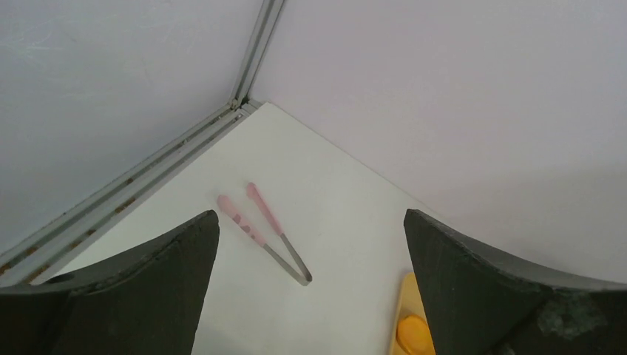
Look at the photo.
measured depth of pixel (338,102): 66 centimetres
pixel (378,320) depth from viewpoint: 48 centimetres
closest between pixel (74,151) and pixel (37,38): pixel (37,38)
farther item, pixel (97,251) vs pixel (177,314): pixel (97,251)
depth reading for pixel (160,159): 54 centimetres
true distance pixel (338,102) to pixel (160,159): 36 centimetres
